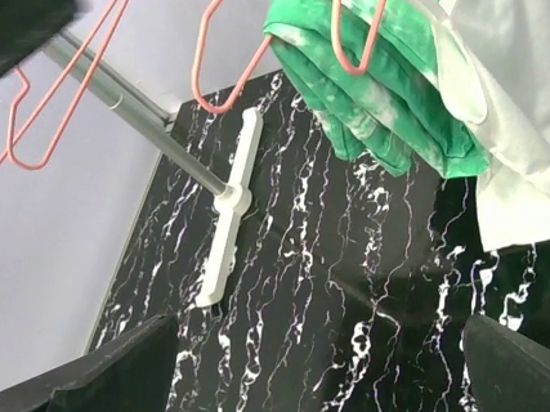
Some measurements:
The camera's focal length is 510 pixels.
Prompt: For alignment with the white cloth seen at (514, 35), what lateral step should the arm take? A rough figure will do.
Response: Right: 16 centimeters

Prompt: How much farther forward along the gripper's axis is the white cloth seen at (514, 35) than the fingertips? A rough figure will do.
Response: Approximately 34 centimeters

